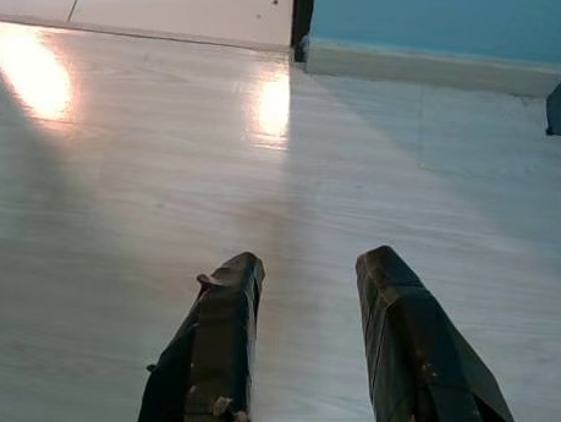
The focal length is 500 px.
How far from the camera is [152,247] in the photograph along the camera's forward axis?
713 millimetres

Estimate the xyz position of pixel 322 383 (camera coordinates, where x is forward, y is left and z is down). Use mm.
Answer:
(636, -53, 221)

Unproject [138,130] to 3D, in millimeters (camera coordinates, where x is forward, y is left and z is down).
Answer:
(796, 231, -131)

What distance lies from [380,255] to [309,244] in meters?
0.619

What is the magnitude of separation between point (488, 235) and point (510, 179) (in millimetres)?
108

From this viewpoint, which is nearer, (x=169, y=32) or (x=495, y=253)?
(x=495, y=253)

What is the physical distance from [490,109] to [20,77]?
0.795 metres

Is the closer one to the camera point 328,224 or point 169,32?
point 328,224

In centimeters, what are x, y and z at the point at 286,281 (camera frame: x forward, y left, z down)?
(69.3, -0.8, 9.9)

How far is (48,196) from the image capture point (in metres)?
0.748

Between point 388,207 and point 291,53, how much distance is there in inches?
12.93

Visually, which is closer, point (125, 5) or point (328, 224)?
point (328, 224)

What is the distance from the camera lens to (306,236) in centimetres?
72.4

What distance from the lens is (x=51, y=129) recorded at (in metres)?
0.792

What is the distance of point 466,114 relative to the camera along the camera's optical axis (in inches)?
32.64

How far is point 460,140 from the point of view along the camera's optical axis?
808 millimetres

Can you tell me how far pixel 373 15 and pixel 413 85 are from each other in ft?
0.510

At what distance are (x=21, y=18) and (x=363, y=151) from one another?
2.151 ft

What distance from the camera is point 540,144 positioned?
2.649 ft

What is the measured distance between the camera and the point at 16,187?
75.2 centimetres

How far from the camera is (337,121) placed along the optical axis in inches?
32.09
